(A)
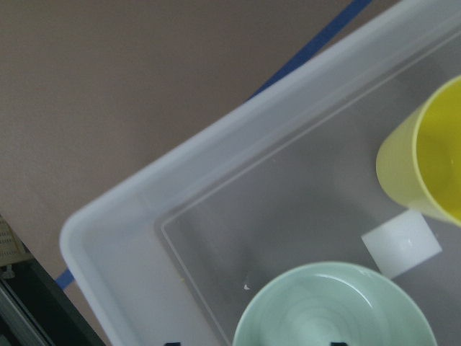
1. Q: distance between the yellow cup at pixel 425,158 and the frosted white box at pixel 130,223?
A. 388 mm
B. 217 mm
B
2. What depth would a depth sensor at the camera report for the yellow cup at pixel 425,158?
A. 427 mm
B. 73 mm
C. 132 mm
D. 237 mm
D
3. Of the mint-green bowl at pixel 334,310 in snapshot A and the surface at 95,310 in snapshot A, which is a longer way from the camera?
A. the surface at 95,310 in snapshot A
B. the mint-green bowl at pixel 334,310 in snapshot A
B
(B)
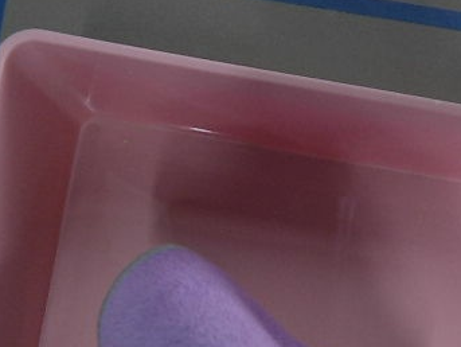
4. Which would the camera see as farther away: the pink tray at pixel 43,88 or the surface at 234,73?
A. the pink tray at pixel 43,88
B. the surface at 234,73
A
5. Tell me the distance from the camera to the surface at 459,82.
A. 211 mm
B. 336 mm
B
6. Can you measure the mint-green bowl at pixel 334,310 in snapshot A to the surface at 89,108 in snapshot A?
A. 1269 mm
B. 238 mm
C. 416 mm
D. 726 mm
B
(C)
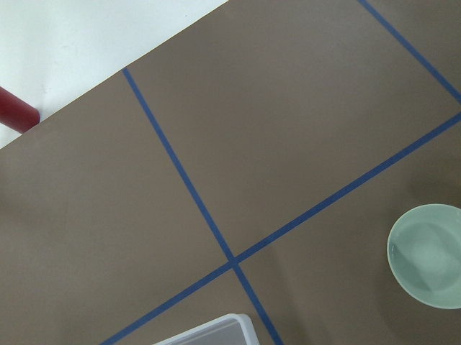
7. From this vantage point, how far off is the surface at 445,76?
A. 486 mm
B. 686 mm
A
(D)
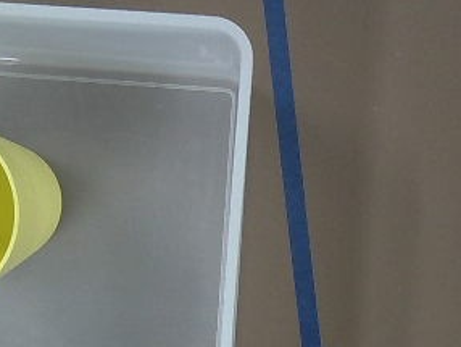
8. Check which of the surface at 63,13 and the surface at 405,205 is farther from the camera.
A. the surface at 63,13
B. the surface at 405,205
B
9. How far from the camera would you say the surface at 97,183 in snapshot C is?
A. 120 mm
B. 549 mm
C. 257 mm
B
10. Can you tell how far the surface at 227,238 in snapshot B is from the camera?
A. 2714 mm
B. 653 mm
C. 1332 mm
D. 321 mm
D
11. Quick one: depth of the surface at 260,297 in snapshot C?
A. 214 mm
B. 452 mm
B
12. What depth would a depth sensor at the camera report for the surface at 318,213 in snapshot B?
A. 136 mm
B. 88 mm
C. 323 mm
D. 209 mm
C
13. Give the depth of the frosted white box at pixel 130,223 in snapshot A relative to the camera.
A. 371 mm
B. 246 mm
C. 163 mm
B
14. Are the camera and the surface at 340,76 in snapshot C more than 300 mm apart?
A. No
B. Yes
B
